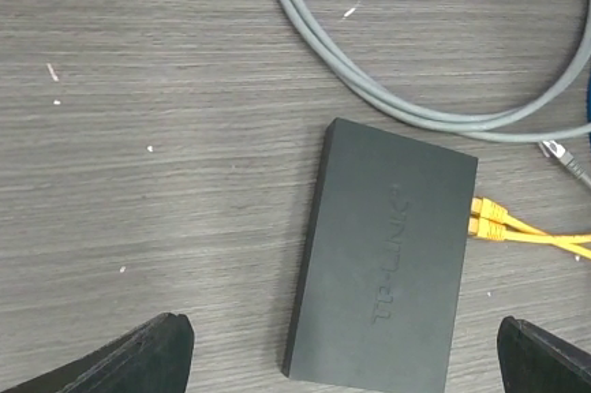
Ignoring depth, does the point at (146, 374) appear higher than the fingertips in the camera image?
No
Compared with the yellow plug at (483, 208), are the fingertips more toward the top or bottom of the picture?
Bottom
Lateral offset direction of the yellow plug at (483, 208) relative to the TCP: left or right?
Right
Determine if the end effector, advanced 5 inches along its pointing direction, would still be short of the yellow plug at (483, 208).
Yes
